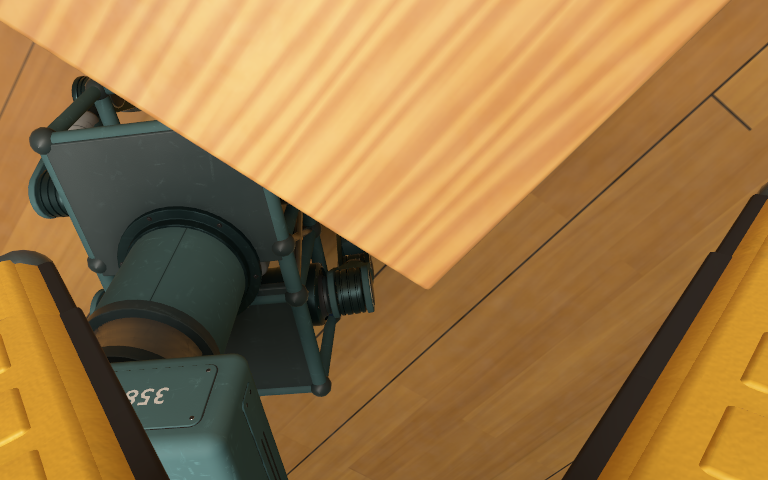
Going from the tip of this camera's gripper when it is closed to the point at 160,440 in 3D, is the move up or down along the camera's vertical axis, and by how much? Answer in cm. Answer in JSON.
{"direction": "down", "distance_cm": 13.5}

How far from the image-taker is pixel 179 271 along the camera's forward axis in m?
0.80

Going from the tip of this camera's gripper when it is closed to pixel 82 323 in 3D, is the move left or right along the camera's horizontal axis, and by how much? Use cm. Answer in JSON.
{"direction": "left", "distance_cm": 4.6}

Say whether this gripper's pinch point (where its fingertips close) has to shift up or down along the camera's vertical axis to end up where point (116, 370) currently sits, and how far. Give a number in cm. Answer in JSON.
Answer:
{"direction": "down", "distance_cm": 9.8}

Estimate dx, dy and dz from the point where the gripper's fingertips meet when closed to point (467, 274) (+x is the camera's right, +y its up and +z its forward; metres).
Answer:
(0.191, -0.071, 1.427)

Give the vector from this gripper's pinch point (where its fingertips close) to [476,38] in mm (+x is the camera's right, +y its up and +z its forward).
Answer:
(62, 146, 342)

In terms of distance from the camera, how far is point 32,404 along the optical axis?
8.1cm

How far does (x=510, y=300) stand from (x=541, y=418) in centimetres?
42.9

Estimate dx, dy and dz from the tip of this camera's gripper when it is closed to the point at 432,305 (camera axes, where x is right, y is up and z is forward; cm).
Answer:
(11.4, -14.8, 148.3)

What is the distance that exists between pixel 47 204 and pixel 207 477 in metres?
0.63

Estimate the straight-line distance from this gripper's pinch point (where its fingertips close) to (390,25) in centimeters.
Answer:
37.2

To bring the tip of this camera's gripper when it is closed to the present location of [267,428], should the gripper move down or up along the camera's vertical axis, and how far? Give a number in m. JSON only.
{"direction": "down", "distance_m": 0.156}

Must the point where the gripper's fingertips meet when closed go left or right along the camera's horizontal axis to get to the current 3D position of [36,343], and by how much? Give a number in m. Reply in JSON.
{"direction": "left", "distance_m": 0.049}

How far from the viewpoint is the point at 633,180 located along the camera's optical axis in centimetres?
139.1

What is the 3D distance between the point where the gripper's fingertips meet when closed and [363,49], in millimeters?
376

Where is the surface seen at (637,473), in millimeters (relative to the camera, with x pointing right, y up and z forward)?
(24, -22, 63)

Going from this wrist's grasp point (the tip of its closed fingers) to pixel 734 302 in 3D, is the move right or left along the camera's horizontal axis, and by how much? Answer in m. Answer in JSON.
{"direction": "right", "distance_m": 0.040}

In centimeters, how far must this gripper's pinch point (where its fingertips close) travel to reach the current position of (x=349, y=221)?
43.2

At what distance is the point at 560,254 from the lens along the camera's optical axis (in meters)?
1.50
